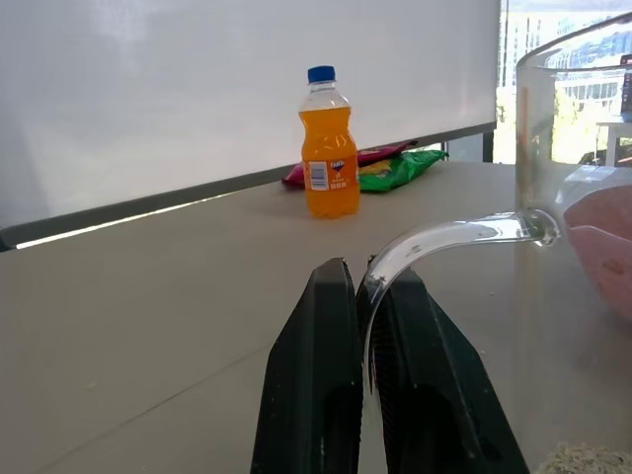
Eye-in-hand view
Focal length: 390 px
Along the camera's viewing axis, the spot at (608, 451) is 12.4 cm out.
Out of the spot at (564, 451) and the spot at (334, 262), closest to the camera is the spot at (334, 262).
Measured from the camera, the spot at (119, 173) is 64.0 cm away.
The spot at (112, 198) has a depth from the camera of 63.8 cm.
The image puts the spot at (199, 182) at a depth of 72.4 cm.
The spot at (614, 354) is at a depth of 15.1 cm.
